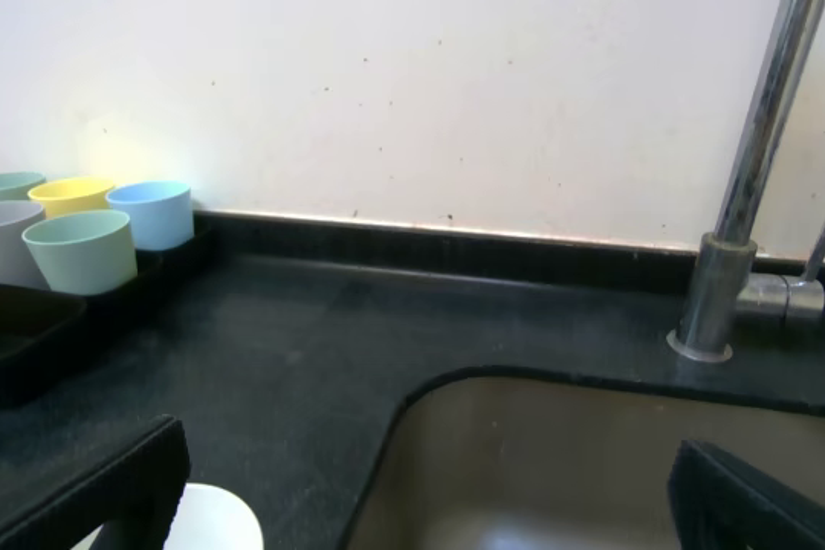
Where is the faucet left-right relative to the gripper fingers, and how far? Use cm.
right 21.6
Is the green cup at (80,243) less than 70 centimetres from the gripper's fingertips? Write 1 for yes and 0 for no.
1
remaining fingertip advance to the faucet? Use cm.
25.1
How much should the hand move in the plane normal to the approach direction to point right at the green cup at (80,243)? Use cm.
left 27.7 / down 8.2
